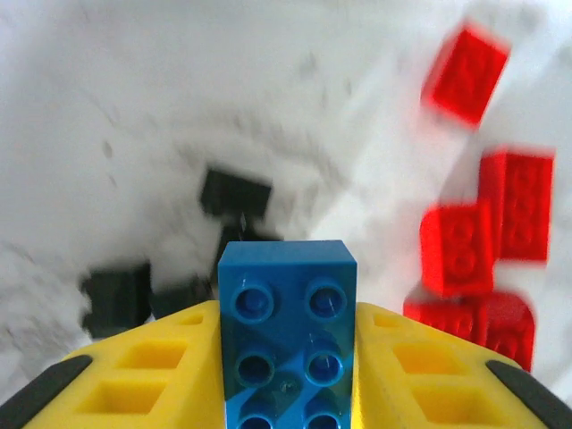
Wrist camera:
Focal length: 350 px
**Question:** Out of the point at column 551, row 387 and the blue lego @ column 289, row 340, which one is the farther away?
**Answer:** the point at column 551, row 387

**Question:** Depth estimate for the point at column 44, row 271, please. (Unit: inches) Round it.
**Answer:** Roughly 7 in from the viewpoint.

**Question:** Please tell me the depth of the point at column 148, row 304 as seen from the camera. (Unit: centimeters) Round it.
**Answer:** I'd estimate 16 cm.

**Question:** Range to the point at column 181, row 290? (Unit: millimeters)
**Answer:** I'd say 154 mm.

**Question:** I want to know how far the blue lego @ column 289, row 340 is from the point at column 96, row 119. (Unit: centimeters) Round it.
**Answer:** Approximately 16 cm.

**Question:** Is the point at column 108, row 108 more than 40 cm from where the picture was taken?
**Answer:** No

